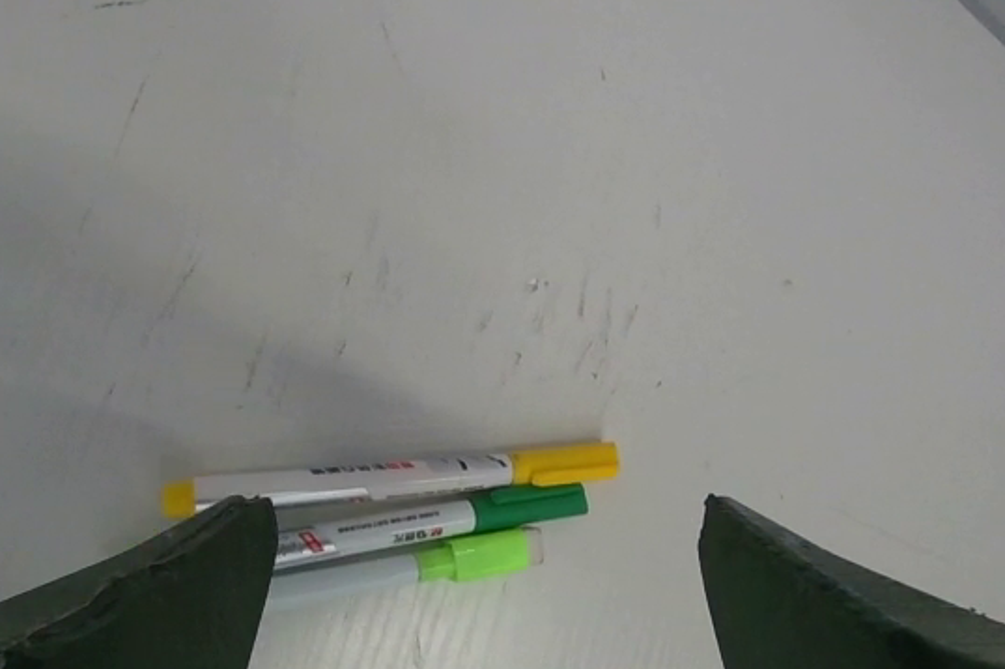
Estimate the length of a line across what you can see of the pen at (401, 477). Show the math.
Real size ≈ 13.9 cm
Opposite edges: (162, 498), (616, 460)
Size in the image = sqrt((616 - 162)^2 + (498 - 460)^2) = 456 px
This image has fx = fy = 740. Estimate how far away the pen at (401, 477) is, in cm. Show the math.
Distance from the camera = focal length * real size / size in the image = 740 * 13.9 / 456 = 22.6 cm
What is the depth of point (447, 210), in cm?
23.0
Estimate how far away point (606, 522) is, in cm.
25.2
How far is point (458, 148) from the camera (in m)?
0.232
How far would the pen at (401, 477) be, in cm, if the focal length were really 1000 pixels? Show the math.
Distance from the camera = focal length * real size / size in the image = 1000 * 13.9 / 456 = 30.5 cm
